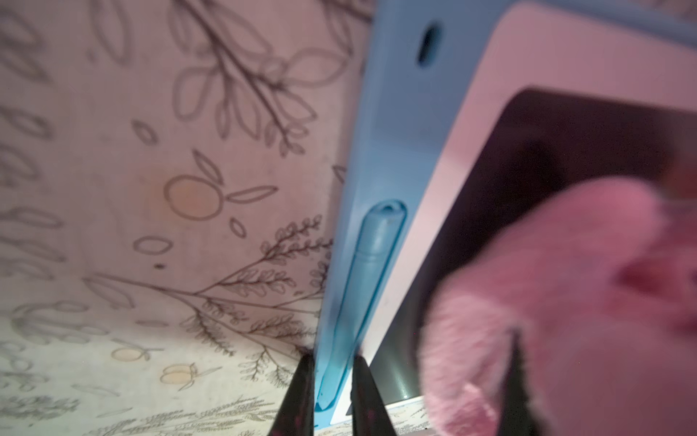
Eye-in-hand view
range to point (235, 114)	3.8 cm.
range to point (330, 409)	12.0 cm.
sensor-to-point (553, 158) distance	5.5 cm.
closer one (point (236, 346), point (310, 42))	Point (310, 42).
dist point (235, 114) to point (236, 346)	6.8 cm.
point (490, 208) distance to camera	6.1 cm.
camera range to point (212, 370)	8.3 cm.
